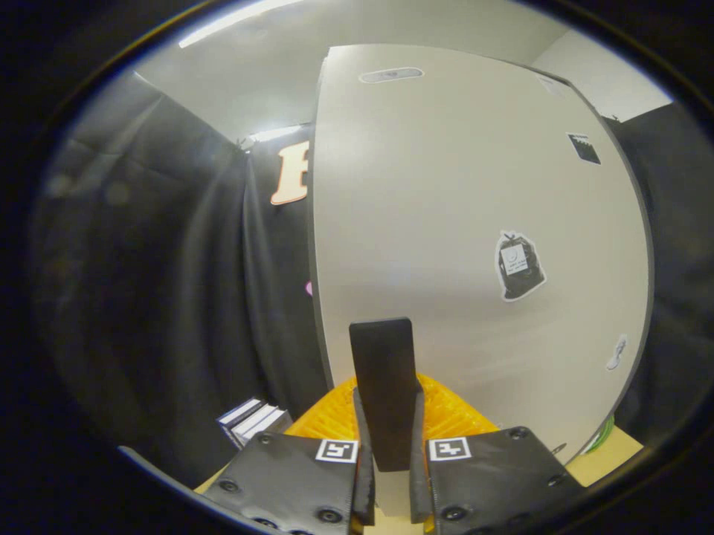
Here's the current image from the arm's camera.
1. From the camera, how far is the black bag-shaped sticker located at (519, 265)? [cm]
15.4 cm
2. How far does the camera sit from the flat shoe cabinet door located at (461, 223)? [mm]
165 mm
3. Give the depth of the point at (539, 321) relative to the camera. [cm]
14.8 cm
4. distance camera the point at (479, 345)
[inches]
6.1 in
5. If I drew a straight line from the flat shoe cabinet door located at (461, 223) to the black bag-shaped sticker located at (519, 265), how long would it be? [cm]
5.9 cm
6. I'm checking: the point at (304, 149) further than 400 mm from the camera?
yep
